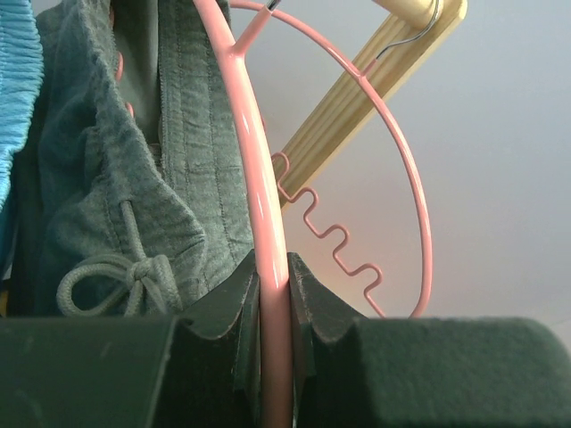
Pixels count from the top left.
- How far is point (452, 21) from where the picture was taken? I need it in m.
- 0.262 m from the camera.
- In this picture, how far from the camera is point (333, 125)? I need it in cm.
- About 34.1 cm from the camera.
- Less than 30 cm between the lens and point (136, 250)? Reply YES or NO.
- YES.
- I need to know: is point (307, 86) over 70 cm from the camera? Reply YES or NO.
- NO.
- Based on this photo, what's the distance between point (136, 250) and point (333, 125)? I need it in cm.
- Just about 24.0 cm.
